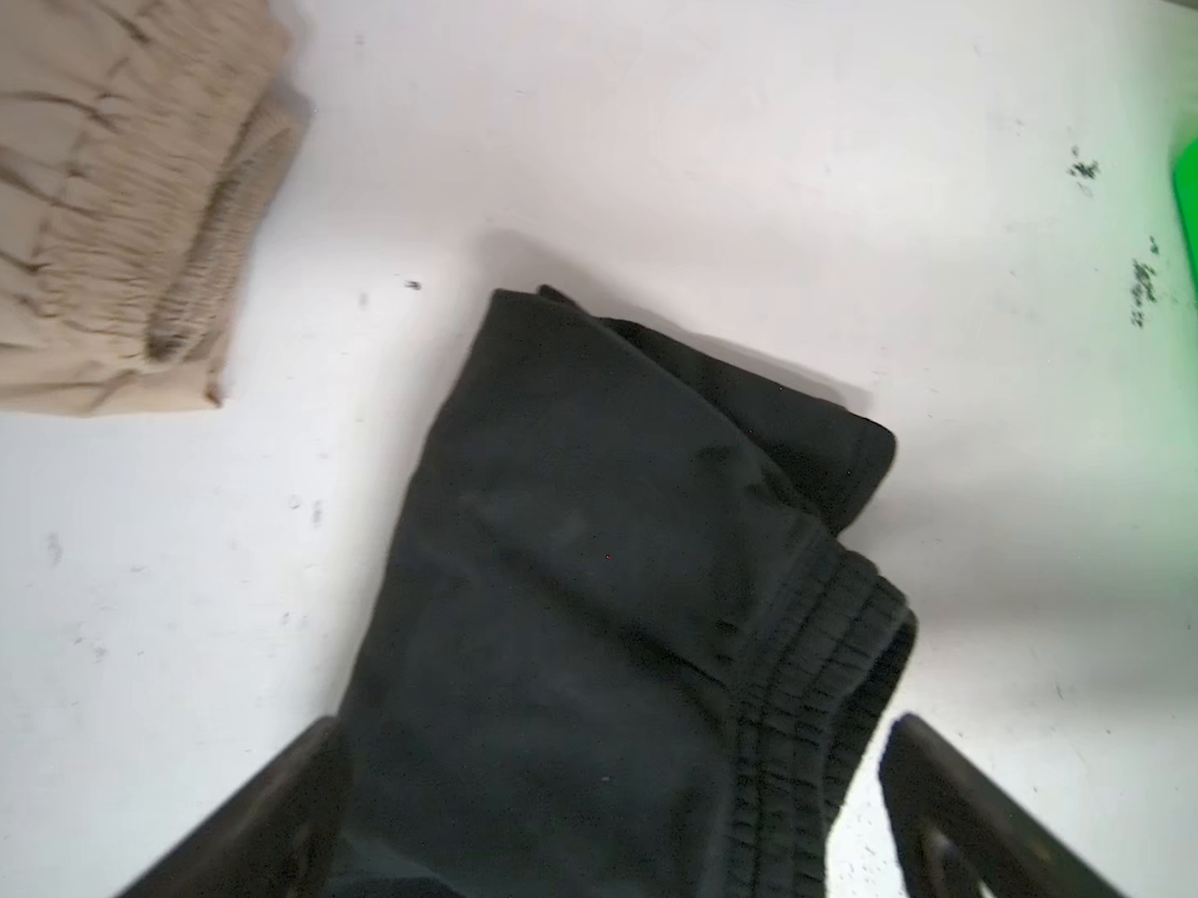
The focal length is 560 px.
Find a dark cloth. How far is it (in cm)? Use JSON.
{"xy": [636, 646], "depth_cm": 22.6}
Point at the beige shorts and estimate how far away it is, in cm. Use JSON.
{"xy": [61, 132], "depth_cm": 20.1}
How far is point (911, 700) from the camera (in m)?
0.33
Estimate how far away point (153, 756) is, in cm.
23.2
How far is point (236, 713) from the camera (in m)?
0.24
